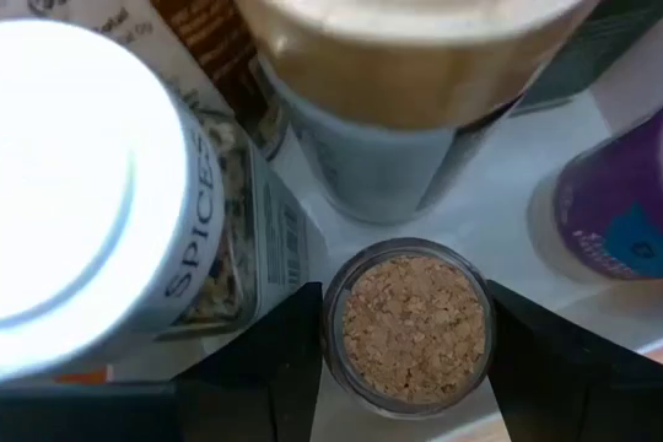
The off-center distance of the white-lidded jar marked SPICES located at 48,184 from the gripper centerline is 1.9 inches left.
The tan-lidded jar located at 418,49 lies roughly 2.9 inches from the fingertips.
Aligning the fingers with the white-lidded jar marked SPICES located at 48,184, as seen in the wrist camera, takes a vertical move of 1.7 inches up.
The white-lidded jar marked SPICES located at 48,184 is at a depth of 1.9 inches.
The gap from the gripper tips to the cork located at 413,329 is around 1.0 inches.
